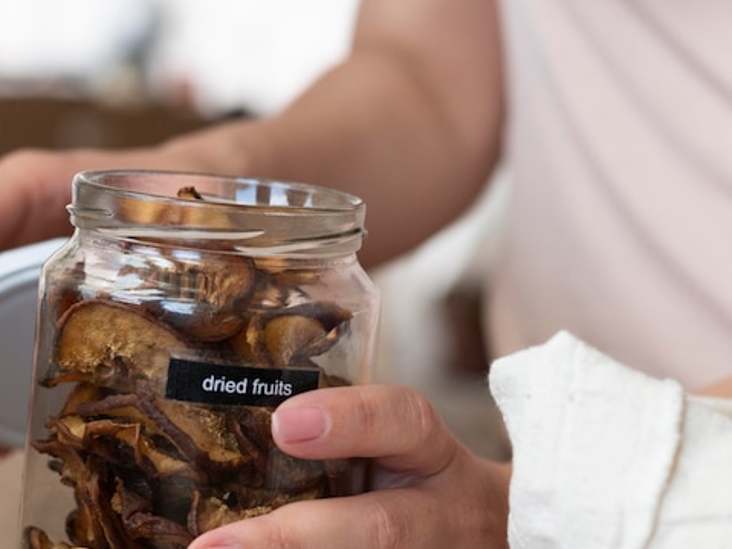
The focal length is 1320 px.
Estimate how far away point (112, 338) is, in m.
0.476
